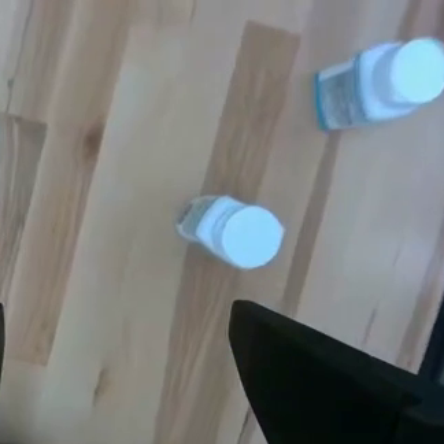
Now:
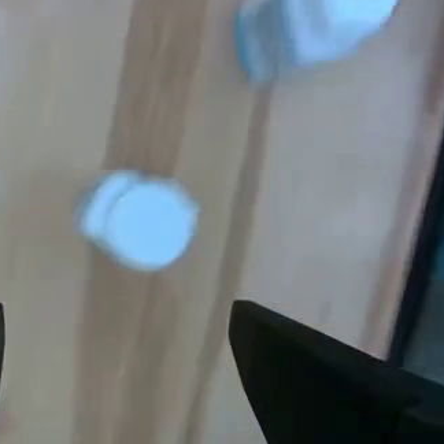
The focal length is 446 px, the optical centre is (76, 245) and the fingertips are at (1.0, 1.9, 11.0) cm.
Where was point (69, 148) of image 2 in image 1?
[177, 173]
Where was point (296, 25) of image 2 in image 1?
[366, 93]
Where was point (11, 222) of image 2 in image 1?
[128, 228]
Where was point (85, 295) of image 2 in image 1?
[180, 289]
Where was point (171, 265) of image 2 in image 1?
[252, 272]
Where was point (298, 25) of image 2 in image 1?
[367, 93]
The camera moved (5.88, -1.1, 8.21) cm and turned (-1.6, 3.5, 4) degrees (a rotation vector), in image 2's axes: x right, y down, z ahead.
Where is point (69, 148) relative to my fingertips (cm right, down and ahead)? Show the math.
In image 1: (177, 173)
Lens distortion: small
With the camera's turn undone = (177, 173) rotated by (1.6, -3.5, -4) degrees = (144, 155)
Disparity in x = 144 - 69 = 75 px
Pixels from centre = 144 - 76 = 68 px
Depth = (focal length × move right - pixels from centre × move ahead) / disparity = (446 × 5.88 - 68 × 8.21) / 75 = (2622.48 - 558.28) / 75 = 2064.2 / 75 = 27.5 cm
Right of the camera = (x - centre x) × depth / focal length = (69 - 76) × 27.5 / 446 = -0.4 cm
Down from the camera = (y - centre y) × depth / focal length = (148 - 245) × 27.5 / 446 = -6.0 cm
From the fingertips = (right, down, depth) - fingertips = (-0.4, -6.0, 27.5) - (1.0, 1.9, 11.0) = (-1.4, -7.9, 16.5) cm
Would closing now pinch that exact spot? no
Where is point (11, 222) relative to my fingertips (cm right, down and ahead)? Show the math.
In image 1: (128, 228)
Lens distortion: small
With the camera's turn undone = (128, 228) rotated by (1.6, -3.5, -4) degrees = (99, 213)
Disparity in x = 99 - 11 = 88 px
Pixels from centre = 99 - 76 = 23 px
Depth = (focal length × move right - pixels from centre × move ahead) / disparity = (446 × 5.88 - 23 × 8.21) / 88 = (2622.48 - 188.83) / 88 = 2433.65 / 88 = 27.7 cm
Right of the camera = (x - centre x) × depth / focal length = (11 - 76) × 27.7 / 446 = -4.0 cm
Down from the camera = (y - centre y) × depth / focal length = (222 - 245) × 27.7 / 446 = -1.4 cm
From the fingertips = (right, down, depth) - fingertips = (-4.0, -1.4, 27.7) - (1.0, 1.9, 11.0) = (-5.0, -3.3, 16.7) cm
Would closing now pinch that exact spot? no
